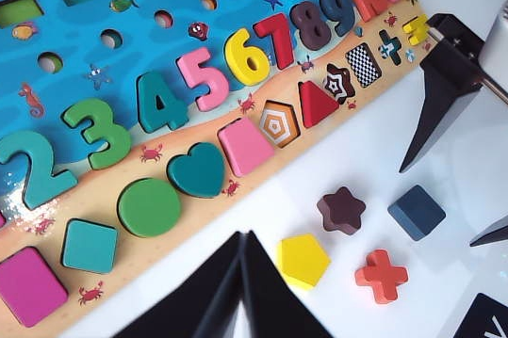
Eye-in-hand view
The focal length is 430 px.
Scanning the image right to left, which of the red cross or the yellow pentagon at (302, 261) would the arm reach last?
the yellow pentagon

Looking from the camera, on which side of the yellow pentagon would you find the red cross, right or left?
right

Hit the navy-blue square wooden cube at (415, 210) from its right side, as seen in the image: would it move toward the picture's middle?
yes

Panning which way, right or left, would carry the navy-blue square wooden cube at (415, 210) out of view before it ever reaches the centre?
left

